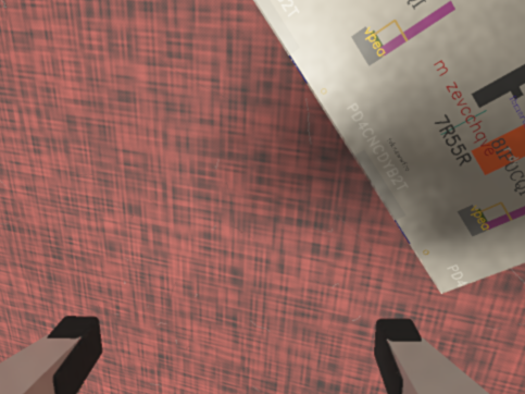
Is the box at (459, 78) on the gripper's right or left side? Answer: right
Based on the wrist camera, what up or down move of the end effector aligns it with the box at (459, 78)? Answer: up by 6.3 cm
Tell me the along-axis distance from the gripper's tips to the spot at (326, 327). Answer: 7.2 cm
What's the along-axis gap between the gripper tips and the box at (459, 78)? Answer: 2.8 cm
What lateral offset do the fingertips have to make up to be aligned with the spot at (326, 327)? Answer: right by 3.2 cm
How much left-right adjustment before the fingers are lined up with the spot at (55, 250)? Answer: left by 10.1 cm
